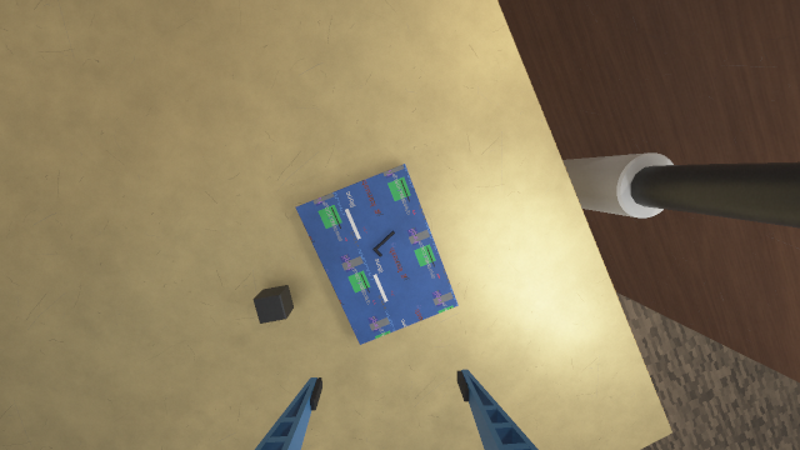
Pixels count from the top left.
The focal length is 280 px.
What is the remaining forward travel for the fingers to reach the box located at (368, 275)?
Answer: Roughly 0.236 metres ahead of the tips.
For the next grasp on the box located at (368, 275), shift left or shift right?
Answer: From what I can see, left.
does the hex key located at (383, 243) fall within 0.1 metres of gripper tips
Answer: No
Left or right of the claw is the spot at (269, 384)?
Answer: Left for the spot at (269, 384).
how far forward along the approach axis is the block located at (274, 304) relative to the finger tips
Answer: 0.220 metres ahead.
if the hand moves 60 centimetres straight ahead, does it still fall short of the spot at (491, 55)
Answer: No
